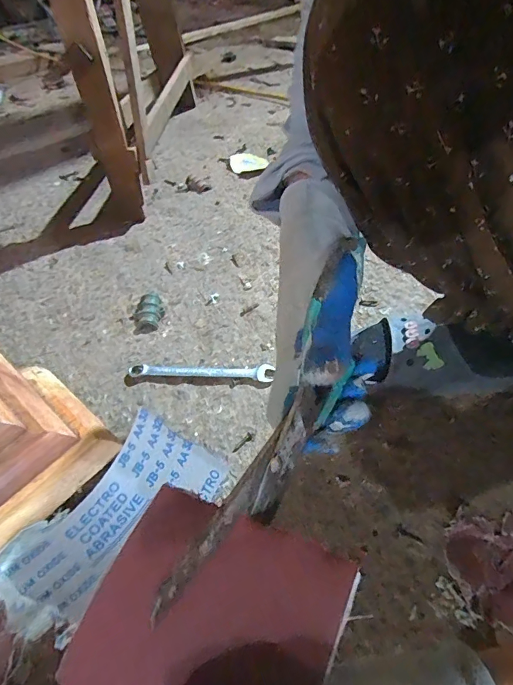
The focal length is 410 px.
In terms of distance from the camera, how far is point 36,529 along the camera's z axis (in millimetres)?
381

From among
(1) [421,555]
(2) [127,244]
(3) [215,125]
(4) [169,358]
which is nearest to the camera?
(1) [421,555]

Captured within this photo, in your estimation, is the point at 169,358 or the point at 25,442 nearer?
the point at 25,442

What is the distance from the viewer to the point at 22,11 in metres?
1.90

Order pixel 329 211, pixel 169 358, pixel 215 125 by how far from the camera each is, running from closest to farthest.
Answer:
pixel 329 211 < pixel 169 358 < pixel 215 125

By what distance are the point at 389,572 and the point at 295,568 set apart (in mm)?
226

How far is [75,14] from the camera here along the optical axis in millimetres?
597

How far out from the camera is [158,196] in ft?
2.58

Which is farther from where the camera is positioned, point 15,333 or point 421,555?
point 15,333

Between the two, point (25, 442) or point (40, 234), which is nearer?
point (25, 442)

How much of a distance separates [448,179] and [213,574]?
21.7 cm

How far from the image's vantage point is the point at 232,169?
32.91 inches

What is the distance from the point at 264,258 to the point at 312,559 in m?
0.52

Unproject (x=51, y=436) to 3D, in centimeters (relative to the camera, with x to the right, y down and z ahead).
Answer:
(-18.7, 8.6, 38.6)

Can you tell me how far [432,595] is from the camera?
1.132 ft

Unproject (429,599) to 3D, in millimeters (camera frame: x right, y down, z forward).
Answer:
(152, 225, 344)

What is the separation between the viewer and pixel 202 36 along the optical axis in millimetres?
1594

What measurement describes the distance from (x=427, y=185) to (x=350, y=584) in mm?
193

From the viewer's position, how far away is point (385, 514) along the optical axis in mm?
391

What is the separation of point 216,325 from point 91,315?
174 millimetres

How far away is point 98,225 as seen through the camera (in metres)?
0.75

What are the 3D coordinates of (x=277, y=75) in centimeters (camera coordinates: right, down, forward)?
(6.6, -79.1, 120.3)
